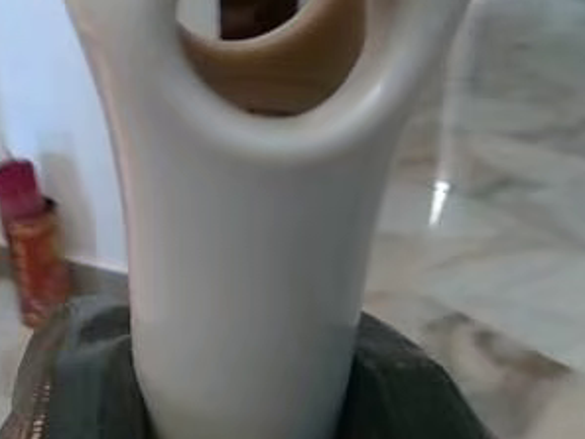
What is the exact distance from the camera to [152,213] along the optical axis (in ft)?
0.207

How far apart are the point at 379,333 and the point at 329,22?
0.101 feet

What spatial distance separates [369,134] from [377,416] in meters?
0.025

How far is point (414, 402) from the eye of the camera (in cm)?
7.1

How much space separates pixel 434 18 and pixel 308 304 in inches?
0.93

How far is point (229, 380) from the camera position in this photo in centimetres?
6.7

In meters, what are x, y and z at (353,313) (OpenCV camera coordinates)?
(0.005, 0.008, 0.071)

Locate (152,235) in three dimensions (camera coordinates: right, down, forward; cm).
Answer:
(-1.1, 0.1, 6.4)

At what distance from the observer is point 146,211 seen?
6.3cm

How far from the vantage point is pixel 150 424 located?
73 millimetres

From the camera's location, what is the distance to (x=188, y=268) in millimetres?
64

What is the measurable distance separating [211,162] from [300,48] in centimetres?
1.6

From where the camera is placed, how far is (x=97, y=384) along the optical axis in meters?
0.067

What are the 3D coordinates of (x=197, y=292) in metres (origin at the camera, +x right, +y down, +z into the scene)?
(-0.008, 0.006, 0.064)

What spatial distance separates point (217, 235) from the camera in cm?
6.2

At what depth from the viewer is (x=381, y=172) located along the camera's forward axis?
65 mm

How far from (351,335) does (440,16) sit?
2.7 centimetres

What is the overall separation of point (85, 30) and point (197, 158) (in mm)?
13
